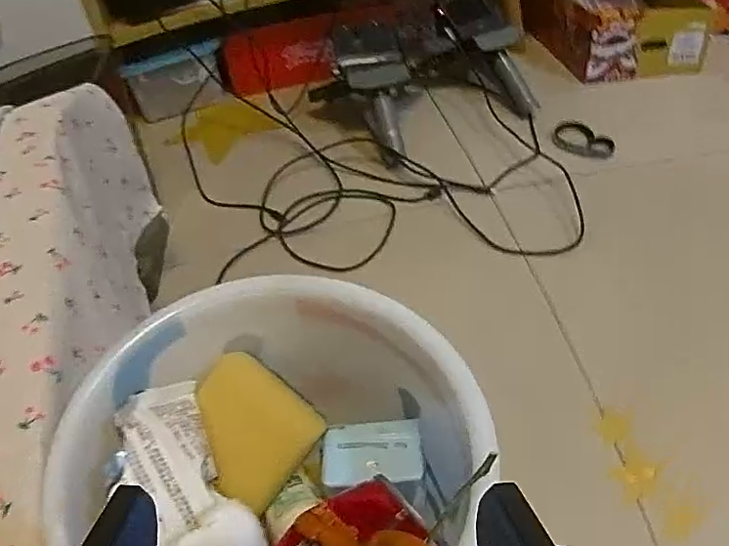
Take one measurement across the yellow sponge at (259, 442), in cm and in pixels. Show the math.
Real size ~ 6.2 cm
Opposite edges: (195, 392), (294, 470)
Apparent size = sqrt((294 - 195)**2 + (470 - 392)**2) = 126 px
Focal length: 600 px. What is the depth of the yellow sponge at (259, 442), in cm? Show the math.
Depth = focal length * real size / apparent size = 600 * 6.2 / 126 = 29.5 cm
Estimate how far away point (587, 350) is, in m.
0.58
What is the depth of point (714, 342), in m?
0.56
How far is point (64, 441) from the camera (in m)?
0.24
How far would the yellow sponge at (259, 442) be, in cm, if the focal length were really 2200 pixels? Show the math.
Depth = focal length * real size / apparent size = 2200 * 6.2 / 126 = 108.3 cm
